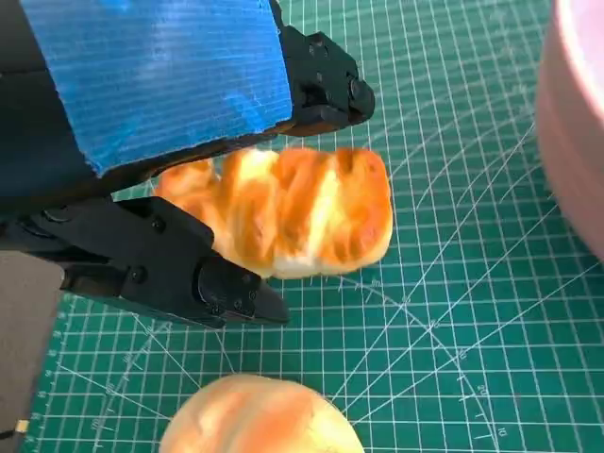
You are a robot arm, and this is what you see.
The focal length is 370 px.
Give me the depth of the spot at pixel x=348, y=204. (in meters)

0.156

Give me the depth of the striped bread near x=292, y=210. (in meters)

0.153

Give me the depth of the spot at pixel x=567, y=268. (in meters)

0.165

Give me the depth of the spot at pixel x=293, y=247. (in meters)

0.153

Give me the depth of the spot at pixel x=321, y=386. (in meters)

0.162

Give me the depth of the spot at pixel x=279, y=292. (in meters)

0.183

